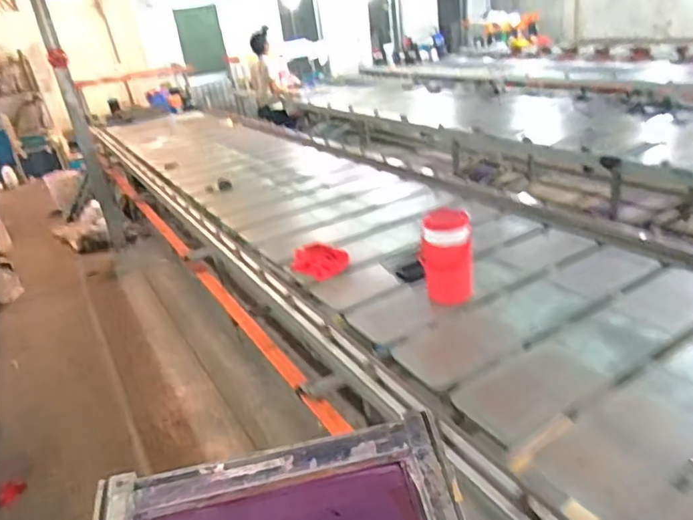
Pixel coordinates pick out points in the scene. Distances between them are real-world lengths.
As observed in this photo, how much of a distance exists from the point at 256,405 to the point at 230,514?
5.744 ft

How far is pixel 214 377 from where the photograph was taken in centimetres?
248.1

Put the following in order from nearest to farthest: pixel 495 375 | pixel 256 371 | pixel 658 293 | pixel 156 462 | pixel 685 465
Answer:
1. pixel 685 465
2. pixel 495 375
3. pixel 658 293
4. pixel 156 462
5. pixel 256 371

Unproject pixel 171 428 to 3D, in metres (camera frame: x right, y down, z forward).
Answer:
(-0.689, 0.668, 2.165)

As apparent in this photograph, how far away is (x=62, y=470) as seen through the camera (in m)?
2.23

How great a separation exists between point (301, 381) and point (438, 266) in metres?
0.58

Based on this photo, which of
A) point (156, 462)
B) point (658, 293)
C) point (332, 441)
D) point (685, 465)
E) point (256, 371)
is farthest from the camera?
point (256, 371)

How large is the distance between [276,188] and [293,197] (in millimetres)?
150

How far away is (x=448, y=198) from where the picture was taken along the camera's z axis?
7.060ft

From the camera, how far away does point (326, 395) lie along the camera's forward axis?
221.3 cm

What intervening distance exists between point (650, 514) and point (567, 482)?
5.21 inches

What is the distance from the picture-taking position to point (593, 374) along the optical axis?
1122mm

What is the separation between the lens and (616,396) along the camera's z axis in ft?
3.49

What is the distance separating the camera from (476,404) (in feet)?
3.71

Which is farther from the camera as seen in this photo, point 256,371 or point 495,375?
point 256,371

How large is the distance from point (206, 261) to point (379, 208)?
95.4 centimetres

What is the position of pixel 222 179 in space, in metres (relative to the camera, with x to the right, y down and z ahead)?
(-0.571, -0.375, 2.526)

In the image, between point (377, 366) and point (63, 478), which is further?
point (63, 478)

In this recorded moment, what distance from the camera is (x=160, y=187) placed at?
2.70 meters

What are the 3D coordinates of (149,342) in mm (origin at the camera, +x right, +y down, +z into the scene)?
(-996, 419, 2784)

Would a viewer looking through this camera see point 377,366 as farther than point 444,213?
No

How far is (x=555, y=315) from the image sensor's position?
52.85 inches

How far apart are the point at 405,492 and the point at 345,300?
109.3 centimetres
